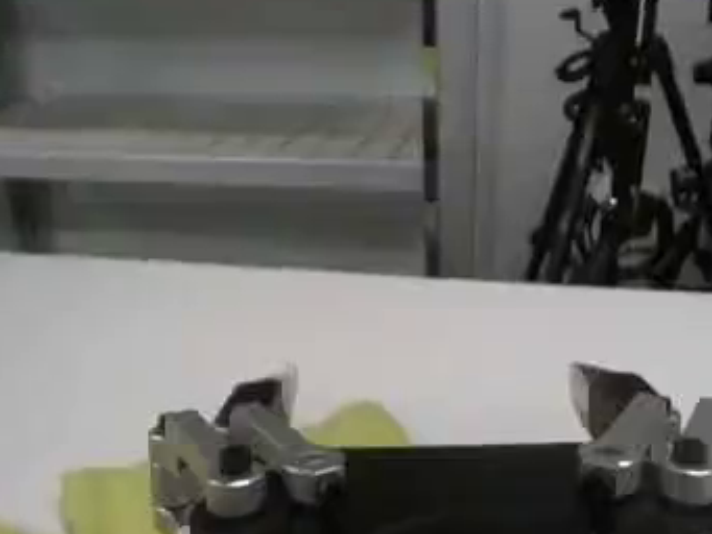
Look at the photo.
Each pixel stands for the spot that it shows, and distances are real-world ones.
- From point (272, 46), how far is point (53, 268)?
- About 85.4 cm.
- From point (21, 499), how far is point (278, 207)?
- About 107.1 cm.
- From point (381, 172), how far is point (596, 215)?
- About 32.4 cm.
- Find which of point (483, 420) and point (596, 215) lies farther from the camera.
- Point (596, 215).
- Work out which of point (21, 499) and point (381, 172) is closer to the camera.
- Point (21, 499).
